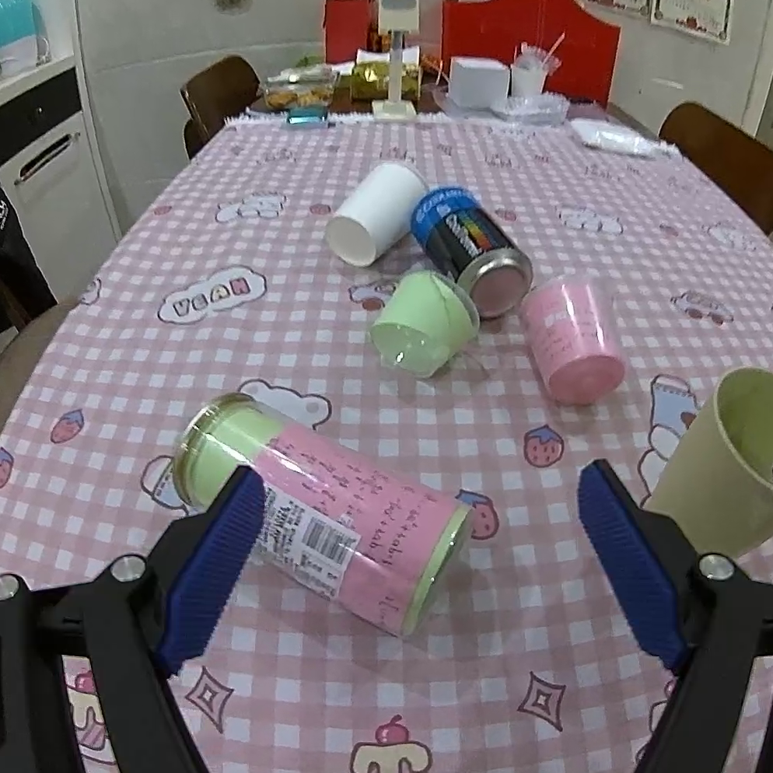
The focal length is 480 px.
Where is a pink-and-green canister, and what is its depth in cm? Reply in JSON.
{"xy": [330, 515], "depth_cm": 17.9}
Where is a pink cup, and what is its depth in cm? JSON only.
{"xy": [571, 341], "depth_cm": 29.0}
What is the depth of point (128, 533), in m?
0.222
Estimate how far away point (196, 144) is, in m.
0.741
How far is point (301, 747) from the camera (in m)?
0.153
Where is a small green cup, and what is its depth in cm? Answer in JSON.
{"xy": [424, 333], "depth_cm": 29.4}
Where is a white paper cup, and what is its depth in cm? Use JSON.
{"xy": [377, 212], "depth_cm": 39.3}
